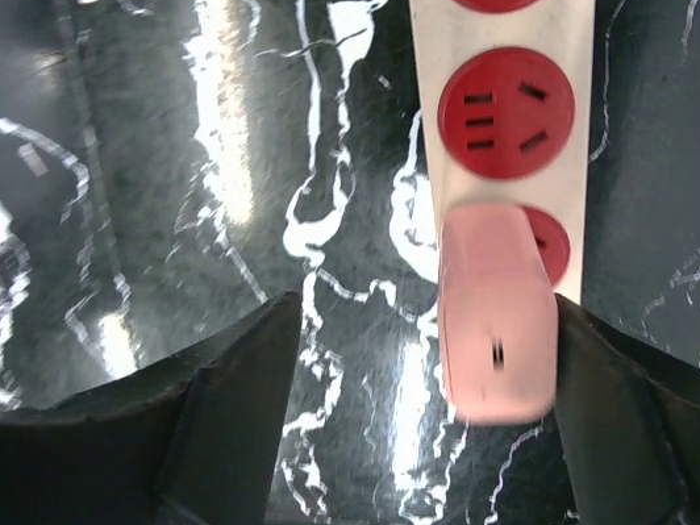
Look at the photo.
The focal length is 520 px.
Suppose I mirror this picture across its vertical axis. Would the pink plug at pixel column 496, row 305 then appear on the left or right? left
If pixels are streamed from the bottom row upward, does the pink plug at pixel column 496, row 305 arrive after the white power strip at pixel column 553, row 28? no
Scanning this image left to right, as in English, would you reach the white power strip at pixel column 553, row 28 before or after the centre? after
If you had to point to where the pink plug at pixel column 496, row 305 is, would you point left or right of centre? right
